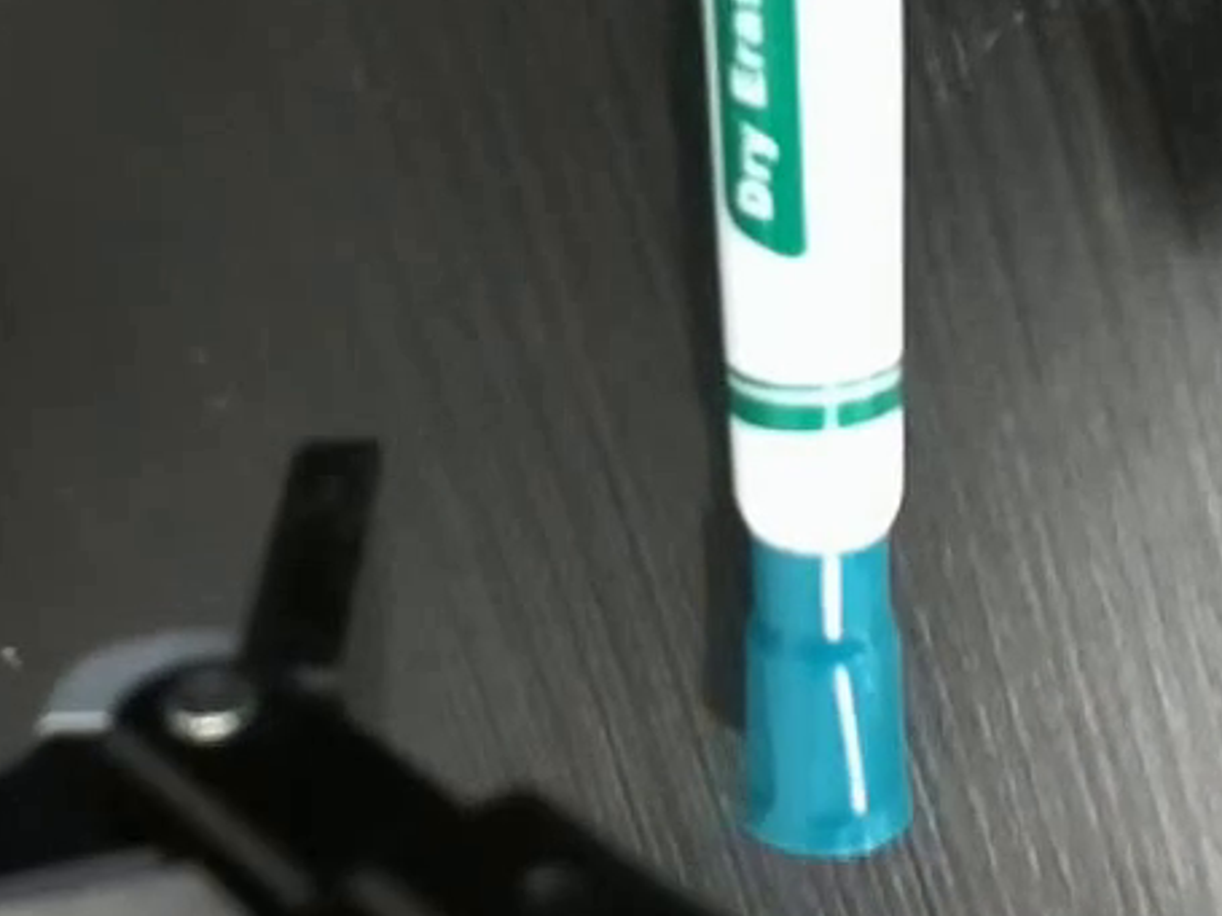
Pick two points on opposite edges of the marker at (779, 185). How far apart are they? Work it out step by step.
True size: about 1.9 cm
Endpoints: (709, 186), (905, 184)
Apparent size = sqrt((905 - 709)^2 + (186 - 184)^2) = 196 px
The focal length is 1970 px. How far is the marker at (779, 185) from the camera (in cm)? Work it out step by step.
Depth = focal length * true size / apparent size = 1970 * 1.9 / 196 = 19.1 cm
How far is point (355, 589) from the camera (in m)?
0.132
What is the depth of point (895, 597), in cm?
21.6
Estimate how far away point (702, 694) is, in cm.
22.5
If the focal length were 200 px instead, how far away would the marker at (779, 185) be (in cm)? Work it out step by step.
Depth = focal length * true size / apparent size = 200 * 1.9 / 196 = 1.9 cm
